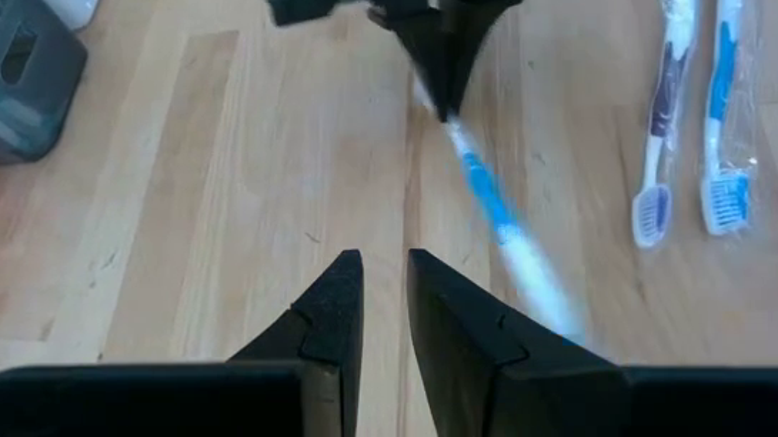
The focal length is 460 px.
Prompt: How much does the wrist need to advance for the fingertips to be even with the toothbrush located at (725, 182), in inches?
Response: 4.6

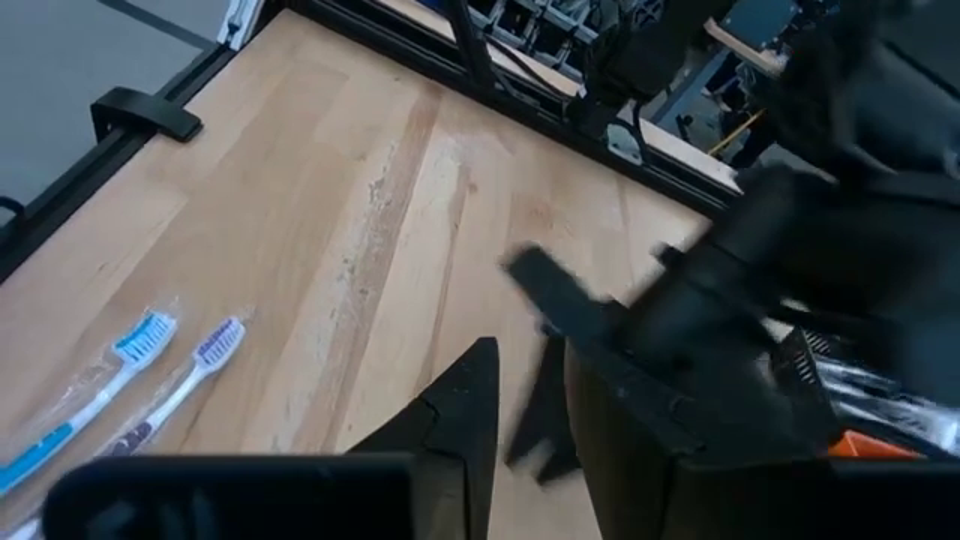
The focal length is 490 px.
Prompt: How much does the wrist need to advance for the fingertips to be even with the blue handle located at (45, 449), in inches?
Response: 2.8

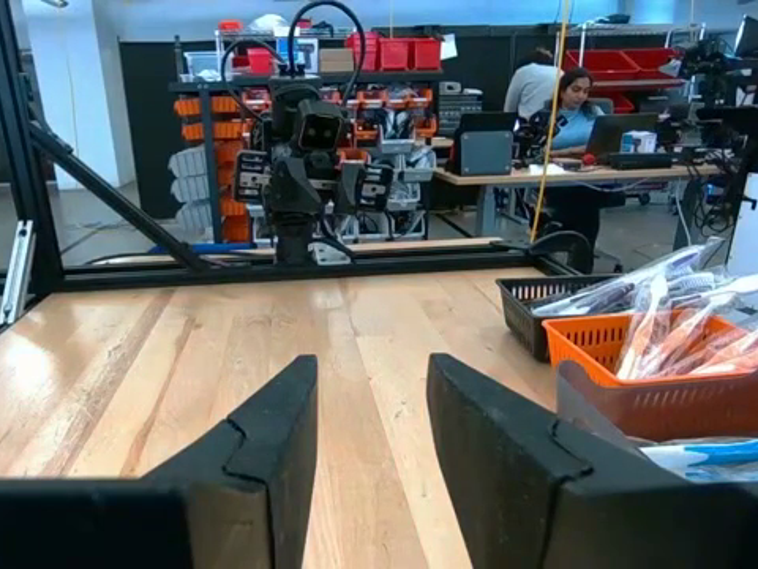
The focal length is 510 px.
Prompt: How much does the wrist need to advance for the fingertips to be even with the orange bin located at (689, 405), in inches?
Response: 8.3

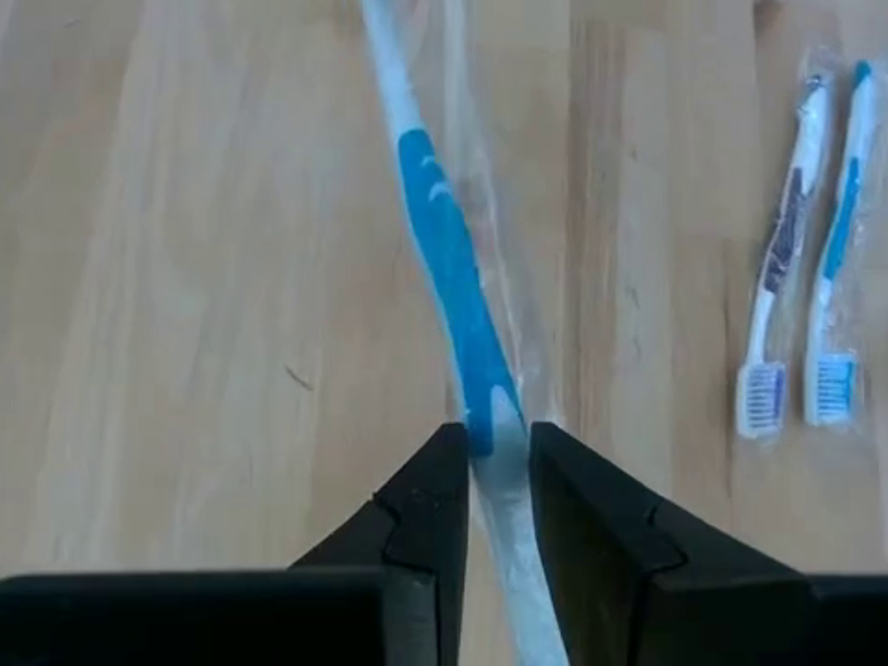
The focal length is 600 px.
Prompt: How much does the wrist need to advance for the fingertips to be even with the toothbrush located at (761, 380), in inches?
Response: 4.9

